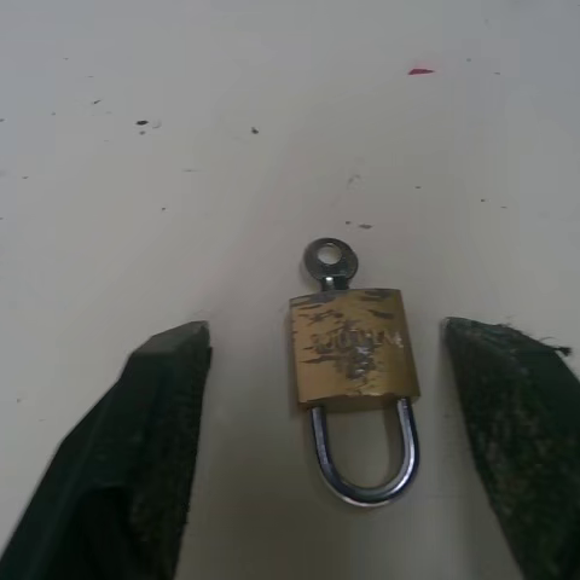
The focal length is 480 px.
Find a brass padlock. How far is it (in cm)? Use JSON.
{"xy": [353, 359], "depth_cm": 9.1}
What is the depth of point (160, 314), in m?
0.11
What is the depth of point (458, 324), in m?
0.10
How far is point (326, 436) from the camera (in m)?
0.09
